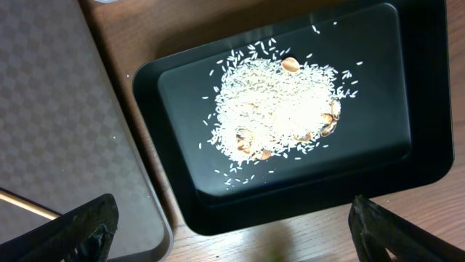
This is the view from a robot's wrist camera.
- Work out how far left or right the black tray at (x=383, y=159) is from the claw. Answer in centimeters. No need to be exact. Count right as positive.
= +17
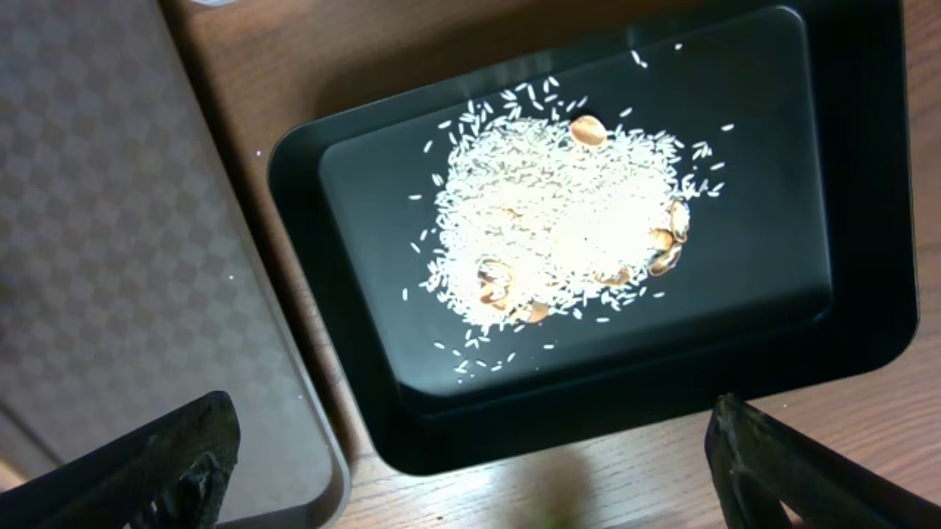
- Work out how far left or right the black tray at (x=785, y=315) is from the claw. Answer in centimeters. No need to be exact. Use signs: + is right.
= +18
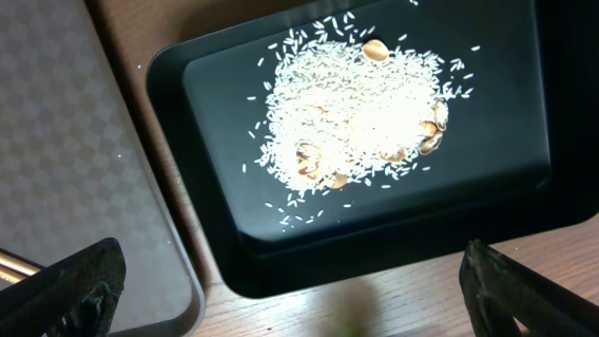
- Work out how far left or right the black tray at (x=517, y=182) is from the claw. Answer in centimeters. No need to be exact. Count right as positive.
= +18
